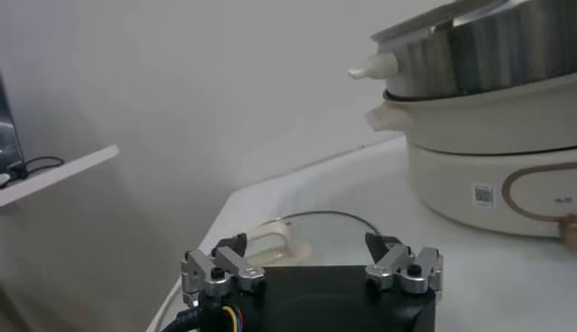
Between the spot at pixel [52, 313] and the lid @ [311, 235], which is at greater depth?
spot at pixel [52, 313]
please estimate depth for the spot at pixel [38, 316]
Report lengths in millimeters. Leave out the unit.
951
Does the spot at pixel [347, 62] appear closer to the camera than the spot at pixel [443, 213] in this picture?
no
The spot at pixel [517, 35] or the spot at pixel [355, 198]: which one is farther away from the camera?
spot at pixel [355, 198]
At what distance from the camera does the spot at pixel [346, 217] appear (millimeters)? Leave out the unit.
427
how far between the spot at pixel [347, 62] and the spot at pixel [355, 198]
Report lengths in millimeters. Leave out the unit.
310
In the actual world, the lid @ [311, 235] is how far from the spot at pixel [52, 313] (millimeters)? Leave out the unit.
1013
